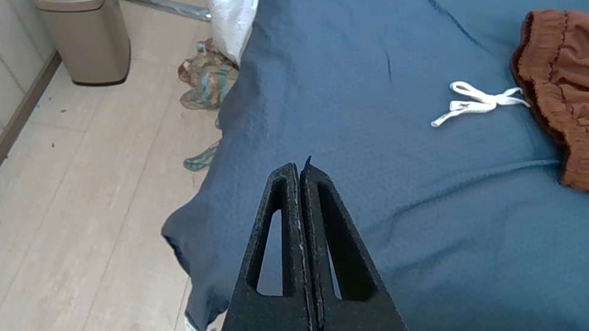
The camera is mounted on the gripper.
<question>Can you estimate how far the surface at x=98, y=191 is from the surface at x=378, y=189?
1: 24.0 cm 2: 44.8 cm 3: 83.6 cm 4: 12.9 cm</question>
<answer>3: 83.6 cm</answer>
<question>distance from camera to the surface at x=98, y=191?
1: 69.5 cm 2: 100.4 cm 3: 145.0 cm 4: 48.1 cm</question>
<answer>2: 100.4 cm</answer>
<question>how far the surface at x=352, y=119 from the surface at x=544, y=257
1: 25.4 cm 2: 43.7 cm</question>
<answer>1: 25.4 cm</answer>
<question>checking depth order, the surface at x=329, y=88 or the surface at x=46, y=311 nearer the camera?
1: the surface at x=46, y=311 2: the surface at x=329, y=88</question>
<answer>2: the surface at x=329, y=88</answer>
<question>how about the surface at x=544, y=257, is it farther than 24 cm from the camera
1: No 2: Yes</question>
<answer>2: Yes</answer>
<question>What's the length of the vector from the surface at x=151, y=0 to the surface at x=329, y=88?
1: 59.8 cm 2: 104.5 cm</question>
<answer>2: 104.5 cm</answer>
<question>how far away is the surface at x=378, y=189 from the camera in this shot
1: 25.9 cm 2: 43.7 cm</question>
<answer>2: 43.7 cm</answer>
